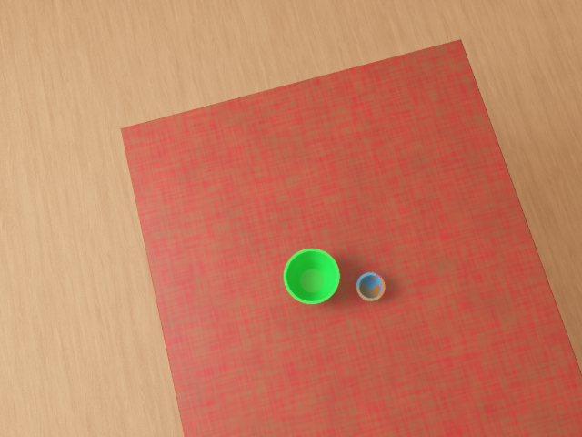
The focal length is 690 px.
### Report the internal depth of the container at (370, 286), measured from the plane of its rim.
2.1 centimetres

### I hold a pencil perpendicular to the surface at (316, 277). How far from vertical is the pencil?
1°

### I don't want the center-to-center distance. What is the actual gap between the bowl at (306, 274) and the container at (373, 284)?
3.5 centimetres

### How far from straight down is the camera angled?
15°

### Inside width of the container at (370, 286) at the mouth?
4.0 centimetres

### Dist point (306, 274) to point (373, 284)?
11.8 centimetres

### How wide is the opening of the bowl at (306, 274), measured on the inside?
8.6 centimetres

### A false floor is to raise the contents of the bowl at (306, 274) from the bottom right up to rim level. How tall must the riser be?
4.9 centimetres

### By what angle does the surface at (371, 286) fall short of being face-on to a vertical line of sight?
0°

